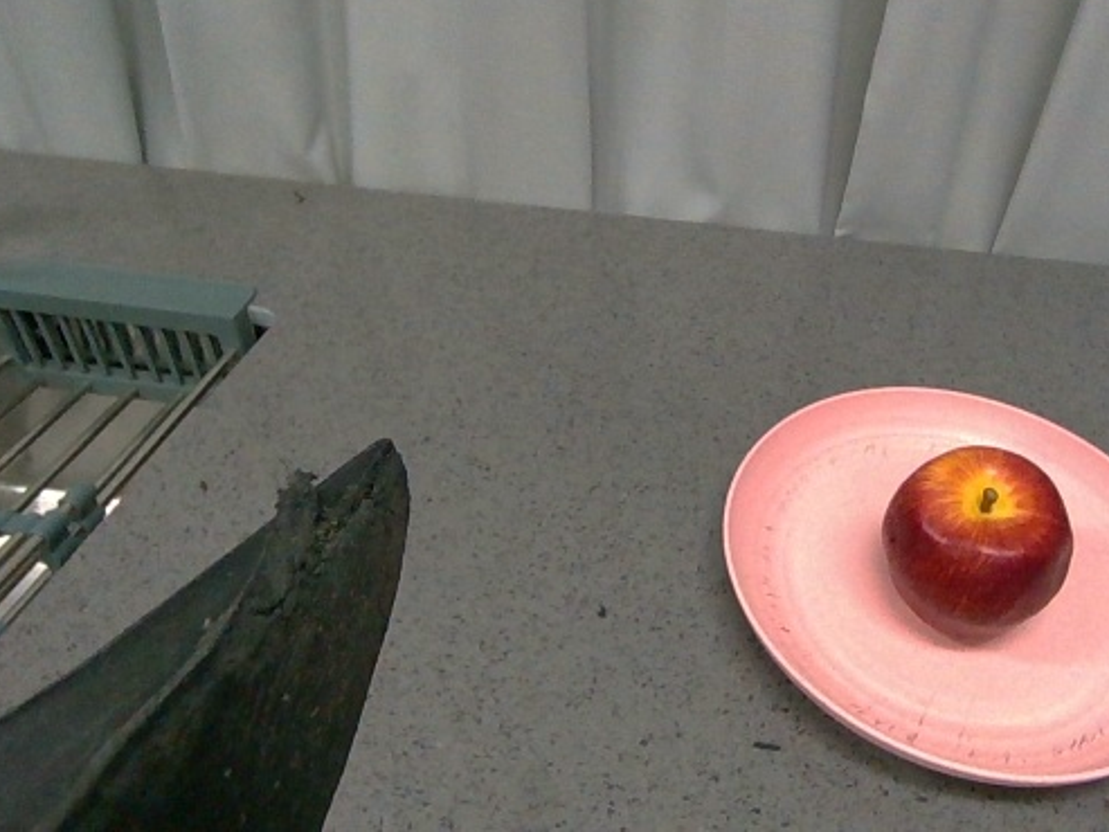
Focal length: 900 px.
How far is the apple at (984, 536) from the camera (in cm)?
39.2
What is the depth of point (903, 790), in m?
0.36
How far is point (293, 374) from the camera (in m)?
0.56
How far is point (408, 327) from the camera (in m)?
0.60
